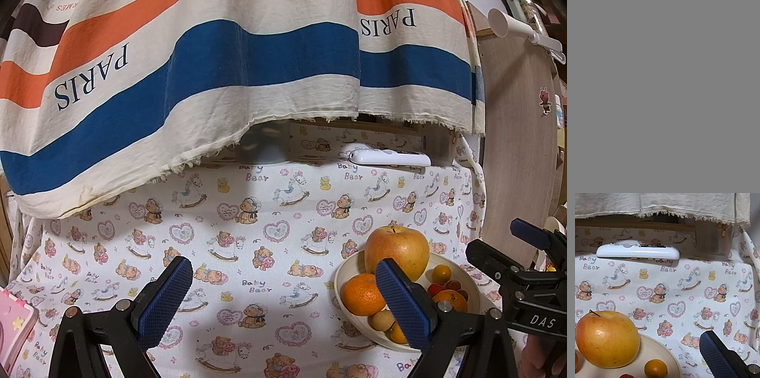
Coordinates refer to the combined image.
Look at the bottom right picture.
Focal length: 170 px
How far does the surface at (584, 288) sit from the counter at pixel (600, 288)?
A straight line from the counter at pixel (600, 288) to the surface at (584, 288) would be 3.1cm long.
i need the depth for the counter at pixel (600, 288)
From the lens, the counter at pixel (600, 288) is about 28.6cm away.
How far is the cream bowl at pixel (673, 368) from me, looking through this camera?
Seen from the camera, the cream bowl at pixel (673, 368) lies at a depth of 21.5cm.
